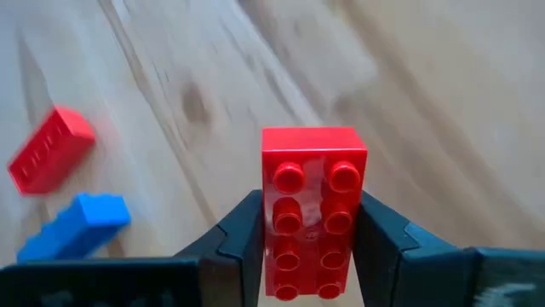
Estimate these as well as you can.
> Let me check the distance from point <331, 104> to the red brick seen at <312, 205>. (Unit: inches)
3.7 inches
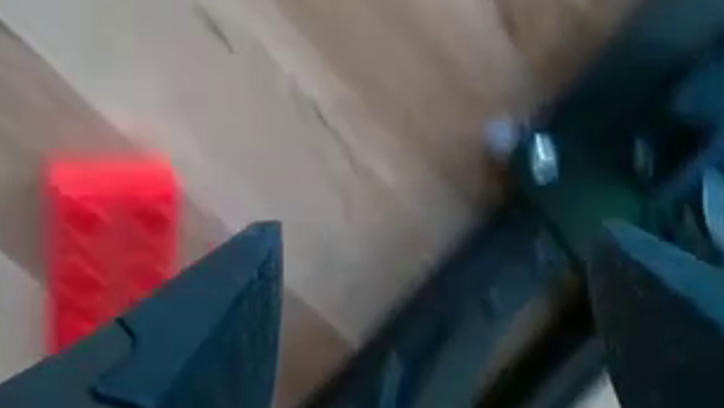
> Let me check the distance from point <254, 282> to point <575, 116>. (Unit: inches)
6.8 inches
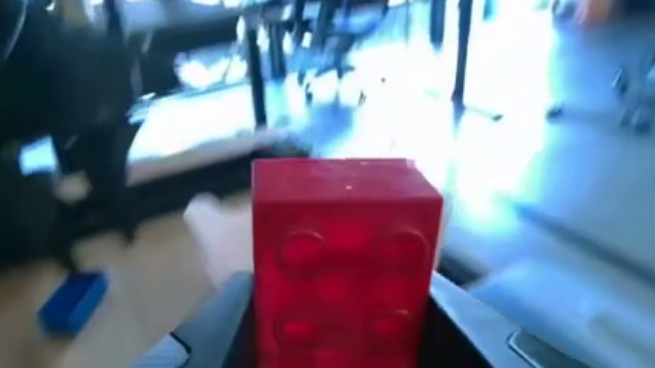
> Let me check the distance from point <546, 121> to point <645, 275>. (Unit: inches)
58.4 inches
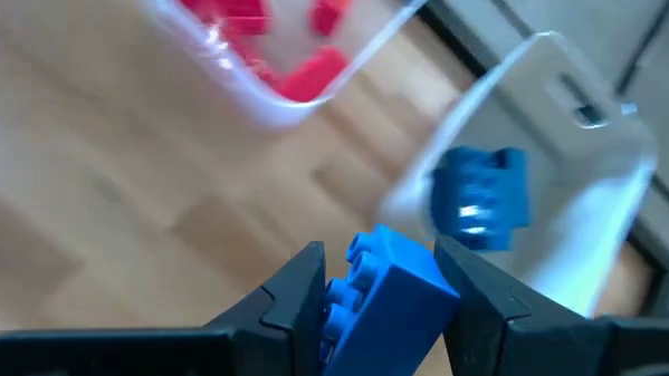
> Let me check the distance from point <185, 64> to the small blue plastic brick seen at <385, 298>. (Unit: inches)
9.5 inches
